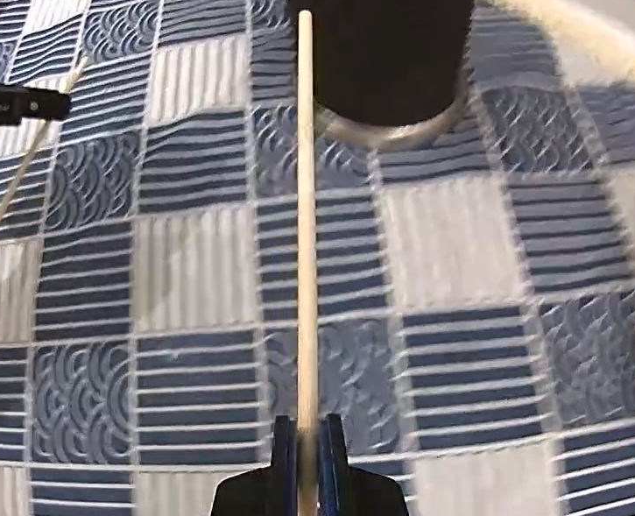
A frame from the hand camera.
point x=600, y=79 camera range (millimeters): 327
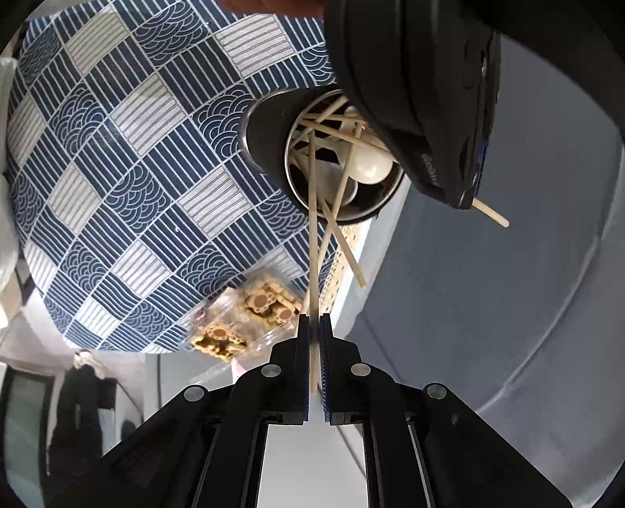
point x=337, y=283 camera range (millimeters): 452
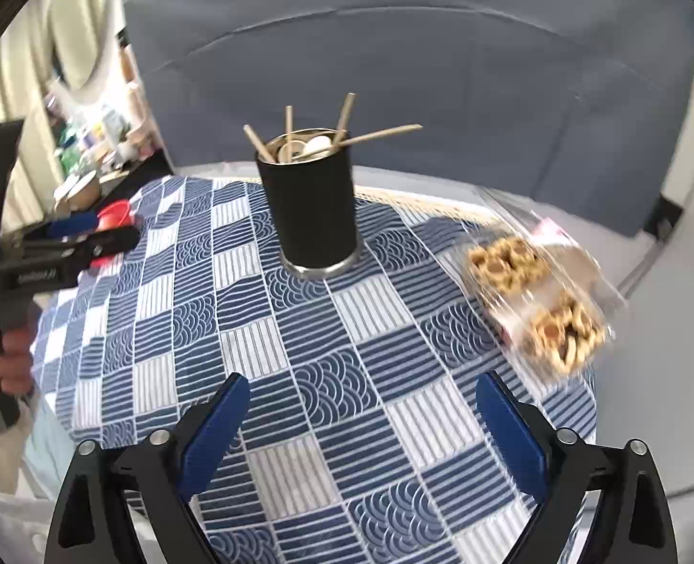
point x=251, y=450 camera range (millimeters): 245
